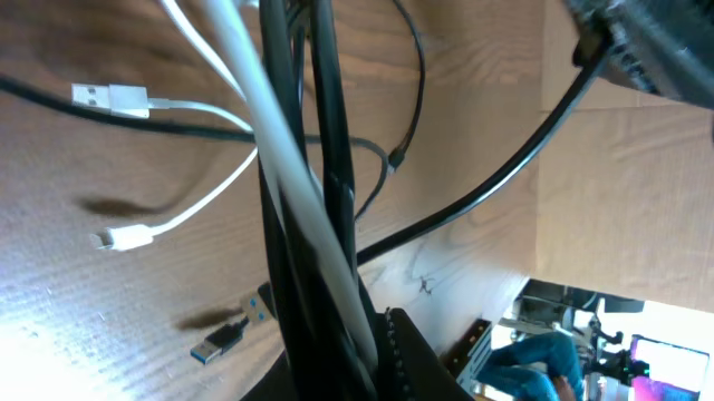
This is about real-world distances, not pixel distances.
The distance of the point at [589, 182] from the point at [409, 75] is about 60 centimeters.
The point at [589, 182] and the point at [235, 175] differ in depth, and the closer of them is the point at [235, 175].
The photo places the point at [409, 75] at a depth of 38 centimeters.
The camera's distance to the point at [430, 96] comes out to 41 centimeters.
Between the point at [586, 218] and the point at [54, 341], the one more in the foreground is the point at [54, 341].
